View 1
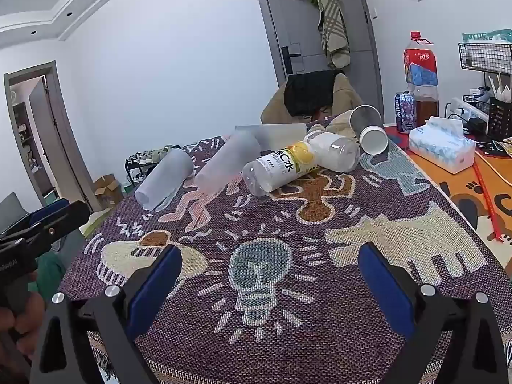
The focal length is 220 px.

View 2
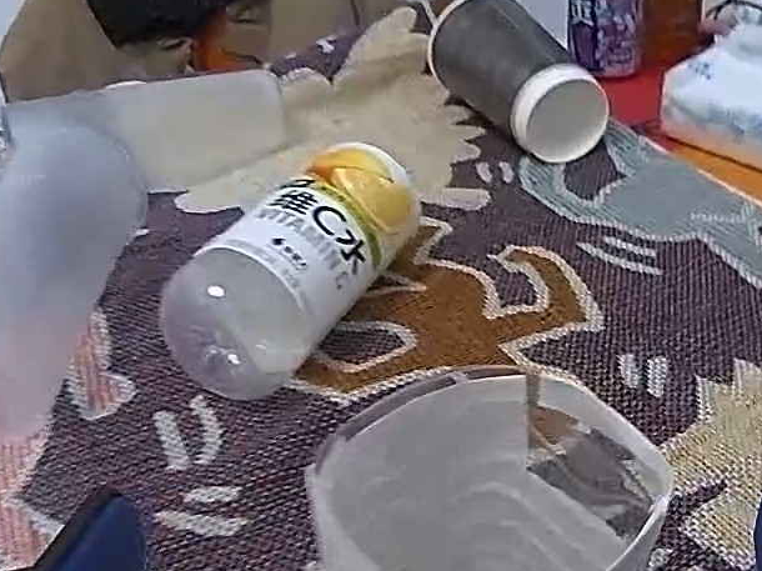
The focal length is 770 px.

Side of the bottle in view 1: right.
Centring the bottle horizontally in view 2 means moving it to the right.
